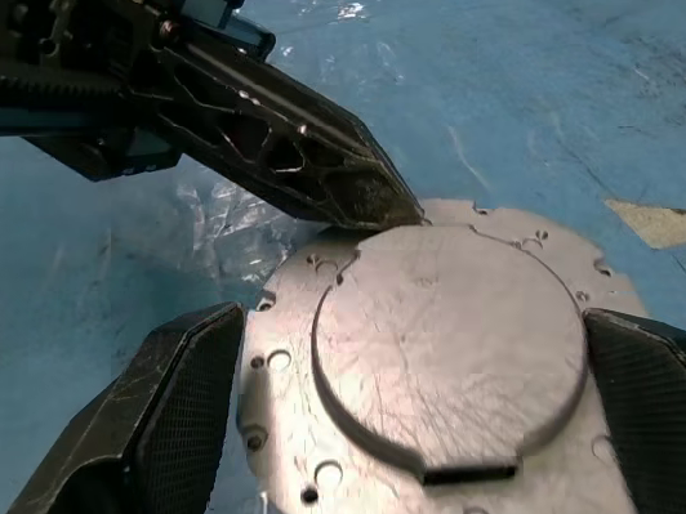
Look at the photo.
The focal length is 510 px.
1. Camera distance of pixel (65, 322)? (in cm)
17.4 cm
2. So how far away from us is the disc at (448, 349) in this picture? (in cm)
9.2 cm
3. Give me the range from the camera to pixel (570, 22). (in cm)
27.5 cm
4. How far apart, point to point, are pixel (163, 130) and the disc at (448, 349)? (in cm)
8.5 cm
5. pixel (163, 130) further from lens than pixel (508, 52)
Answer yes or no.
No
